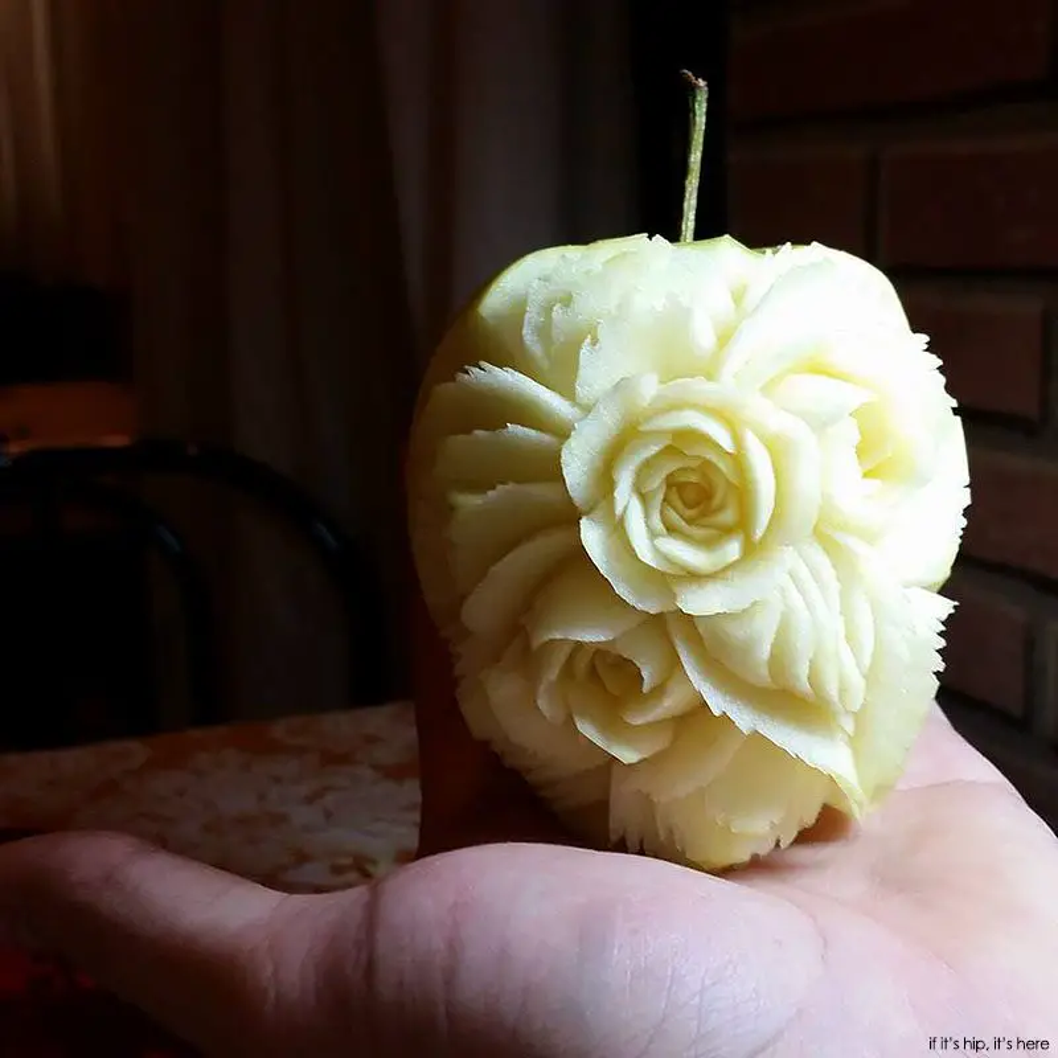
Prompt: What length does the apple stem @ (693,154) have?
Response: Probably 2.2 centimeters.

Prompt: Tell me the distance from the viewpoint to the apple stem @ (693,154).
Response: Close to 26.2 centimeters.

